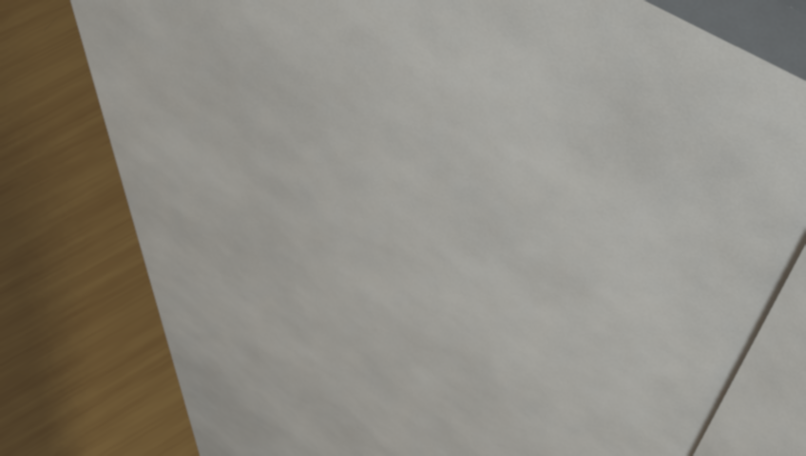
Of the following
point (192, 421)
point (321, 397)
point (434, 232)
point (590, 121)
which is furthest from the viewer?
point (192, 421)

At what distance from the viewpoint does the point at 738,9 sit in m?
0.346

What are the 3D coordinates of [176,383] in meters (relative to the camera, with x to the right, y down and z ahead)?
(-0.162, 0.111, 1.033)

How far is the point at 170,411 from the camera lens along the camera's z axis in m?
1.022

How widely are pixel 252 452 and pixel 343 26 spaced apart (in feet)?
1.522

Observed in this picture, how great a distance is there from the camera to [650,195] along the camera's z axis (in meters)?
0.409

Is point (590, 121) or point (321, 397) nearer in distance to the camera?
point (590, 121)

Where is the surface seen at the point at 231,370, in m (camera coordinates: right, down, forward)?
(-0.089, 0.074, 0.753)

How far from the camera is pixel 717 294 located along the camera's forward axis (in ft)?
1.404

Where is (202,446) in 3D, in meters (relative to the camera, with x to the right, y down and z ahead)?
(-0.125, 0.136, 0.904)

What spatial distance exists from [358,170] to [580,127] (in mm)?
116

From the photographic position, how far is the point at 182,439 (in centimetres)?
101.2

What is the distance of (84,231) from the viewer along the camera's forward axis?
109.3 centimetres

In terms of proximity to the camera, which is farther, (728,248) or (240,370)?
(240,370)

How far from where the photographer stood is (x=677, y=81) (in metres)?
0.363

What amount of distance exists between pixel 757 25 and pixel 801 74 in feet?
0.055

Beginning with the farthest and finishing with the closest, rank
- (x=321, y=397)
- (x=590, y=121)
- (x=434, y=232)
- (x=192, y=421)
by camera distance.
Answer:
(x=192, y=421)
(x=321, y=397)
(x=434, y=232)
(x=590, y=121)

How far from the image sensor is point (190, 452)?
3.304 feet

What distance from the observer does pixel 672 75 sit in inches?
14.28

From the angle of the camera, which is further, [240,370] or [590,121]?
[240,370]

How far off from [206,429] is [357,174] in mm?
406

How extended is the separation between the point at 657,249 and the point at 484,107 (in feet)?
0.217

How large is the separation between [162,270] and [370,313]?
148mm
